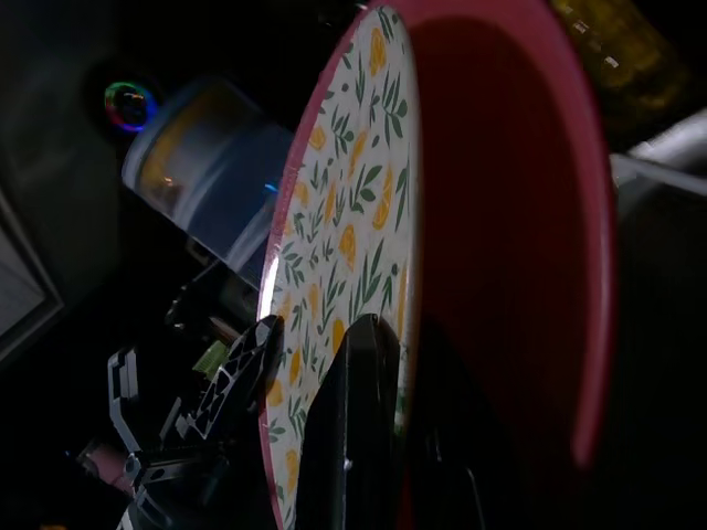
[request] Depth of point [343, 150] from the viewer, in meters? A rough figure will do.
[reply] 0.18 m
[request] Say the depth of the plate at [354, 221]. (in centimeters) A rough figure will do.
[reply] 15 cm
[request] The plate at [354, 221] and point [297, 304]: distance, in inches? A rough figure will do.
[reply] 3 in
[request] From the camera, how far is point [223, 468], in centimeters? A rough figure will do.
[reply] 23 cm
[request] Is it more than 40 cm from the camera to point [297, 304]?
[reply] No
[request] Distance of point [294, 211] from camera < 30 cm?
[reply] Yes
